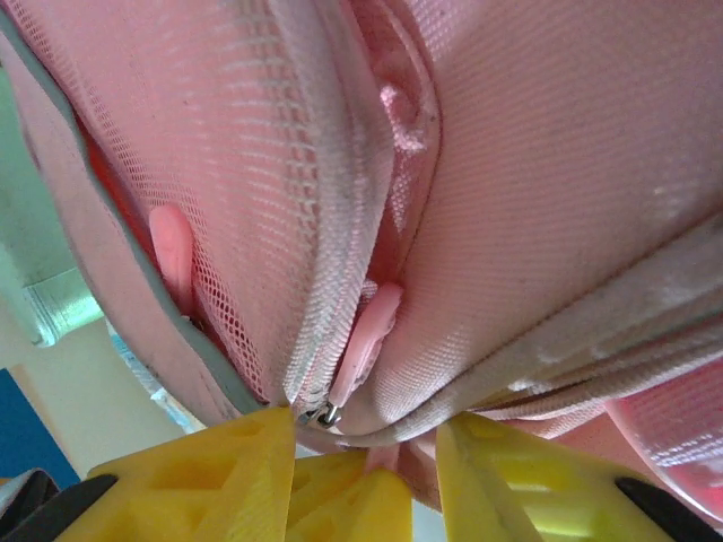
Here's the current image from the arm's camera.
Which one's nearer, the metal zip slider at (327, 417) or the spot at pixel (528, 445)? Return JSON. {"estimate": "spot at pixel (528, 445)"}
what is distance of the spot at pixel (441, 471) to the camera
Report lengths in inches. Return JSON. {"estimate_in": 3.5}
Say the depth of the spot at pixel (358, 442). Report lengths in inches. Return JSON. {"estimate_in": 4.1}
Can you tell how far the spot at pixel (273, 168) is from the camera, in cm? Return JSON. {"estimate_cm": 7.3}
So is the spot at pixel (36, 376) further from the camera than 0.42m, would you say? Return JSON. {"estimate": true}
